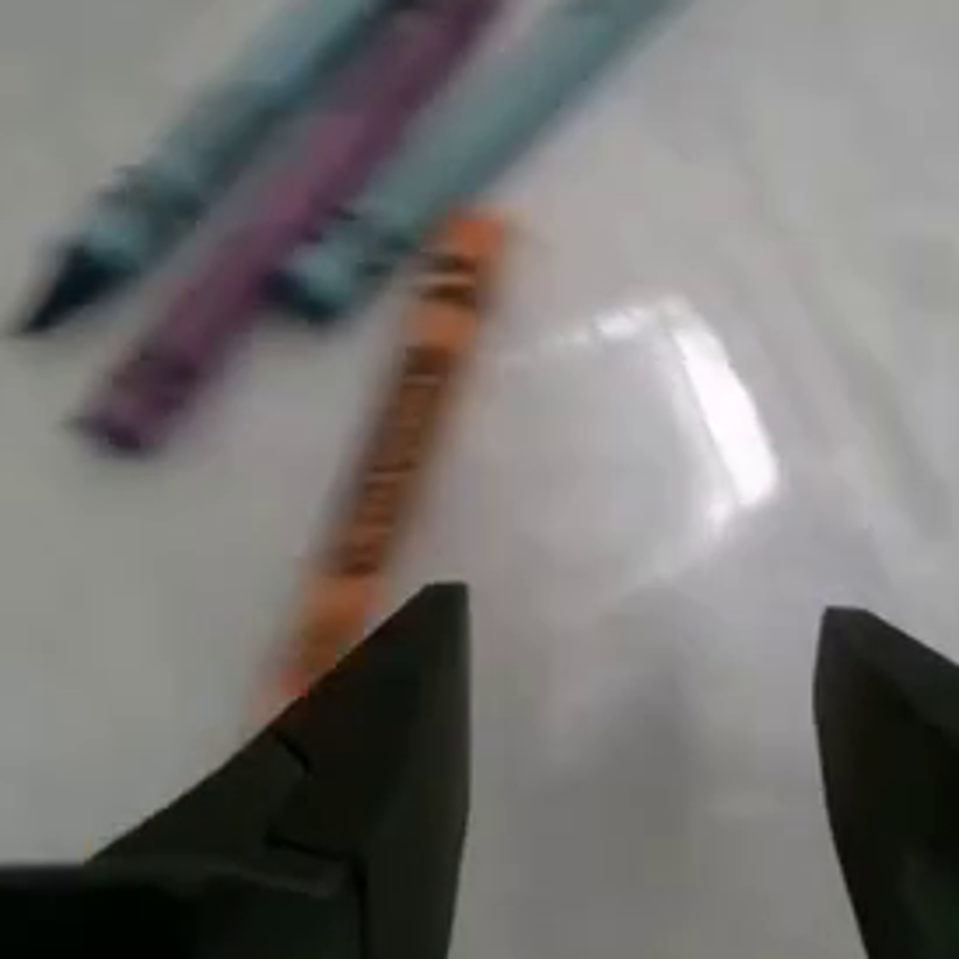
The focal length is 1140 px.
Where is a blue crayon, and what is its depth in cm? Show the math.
Location: (498, 113)
Edges: (480, 76), (537, 137)
Size in the image = sqrt((537 - 480)^2 + (137 - 76)^2) = 83 px
Physical size: about 1.1 cm
Distance = focal length * physical size / size in the image = 1140 * 1.1 / 83 = 15.1 cm
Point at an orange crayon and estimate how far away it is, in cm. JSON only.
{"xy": [449, 302], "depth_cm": 14.3}
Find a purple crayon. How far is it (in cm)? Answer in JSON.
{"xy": [428, 40], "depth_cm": 14.6}
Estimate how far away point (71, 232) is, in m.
0.141
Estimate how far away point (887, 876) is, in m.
0.088
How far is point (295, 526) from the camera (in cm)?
13.8
